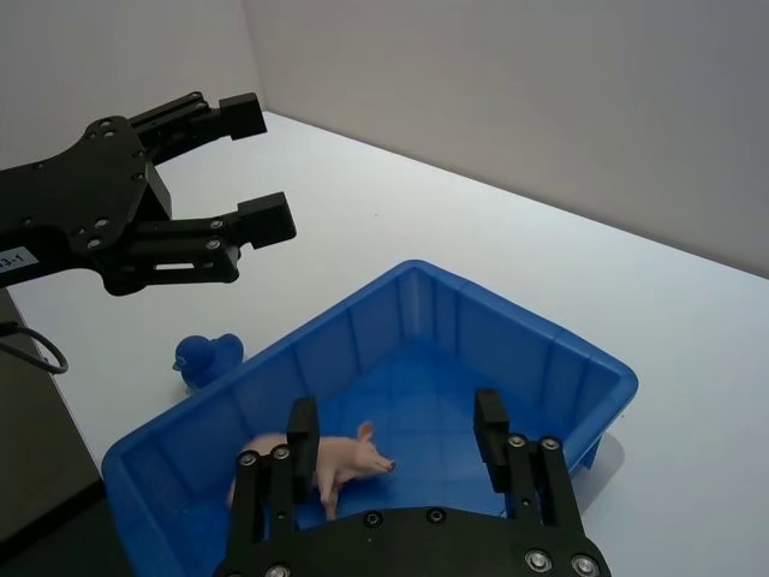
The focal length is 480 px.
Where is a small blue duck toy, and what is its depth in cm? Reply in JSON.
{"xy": [207, 356], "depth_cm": 34.9}
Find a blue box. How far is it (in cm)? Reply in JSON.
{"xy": [529, 326], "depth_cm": 29.6}
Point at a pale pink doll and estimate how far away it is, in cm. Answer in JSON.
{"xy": [341, 454], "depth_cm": 27.7}
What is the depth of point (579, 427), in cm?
23.9
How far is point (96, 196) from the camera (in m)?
0.184
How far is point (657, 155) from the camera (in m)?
0.430
